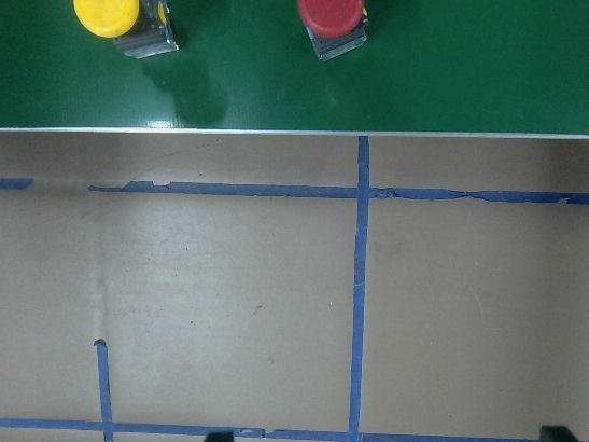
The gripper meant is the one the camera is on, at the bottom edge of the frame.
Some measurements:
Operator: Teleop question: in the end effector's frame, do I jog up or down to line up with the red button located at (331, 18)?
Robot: Up
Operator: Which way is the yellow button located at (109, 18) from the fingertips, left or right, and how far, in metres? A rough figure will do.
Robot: Left by 0.16m
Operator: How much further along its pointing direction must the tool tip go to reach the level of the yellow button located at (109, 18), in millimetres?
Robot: 170mm
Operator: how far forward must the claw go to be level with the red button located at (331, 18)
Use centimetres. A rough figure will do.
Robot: 18cm
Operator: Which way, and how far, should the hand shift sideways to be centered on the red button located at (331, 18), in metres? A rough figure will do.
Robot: Left by 0.02m
